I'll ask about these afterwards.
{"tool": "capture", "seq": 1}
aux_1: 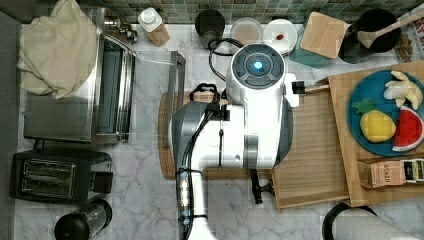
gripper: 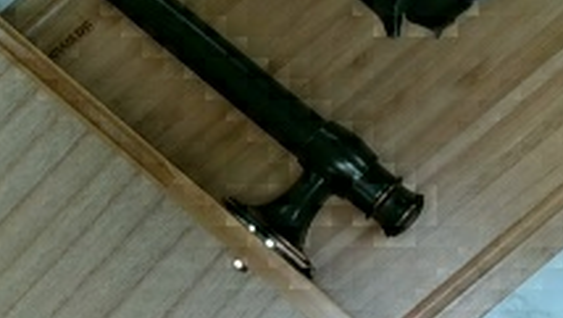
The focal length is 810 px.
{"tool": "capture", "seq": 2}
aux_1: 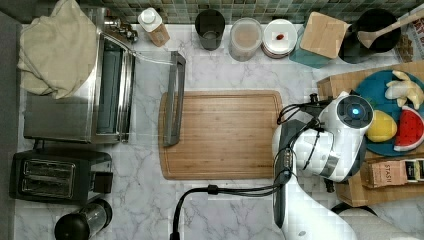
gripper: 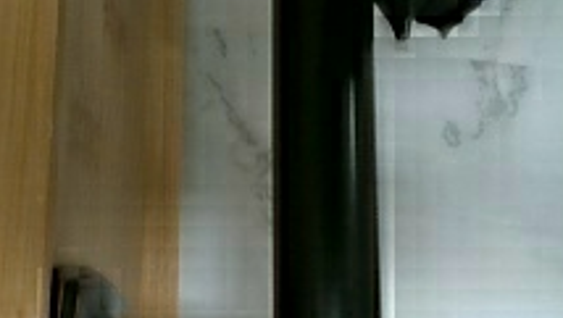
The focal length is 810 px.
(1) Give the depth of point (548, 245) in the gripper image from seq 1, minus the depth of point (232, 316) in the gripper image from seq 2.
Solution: 7.8in
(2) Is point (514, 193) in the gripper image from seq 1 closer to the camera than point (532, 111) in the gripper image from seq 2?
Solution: no
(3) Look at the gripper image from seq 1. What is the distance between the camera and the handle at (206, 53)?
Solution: approximately 14.7in
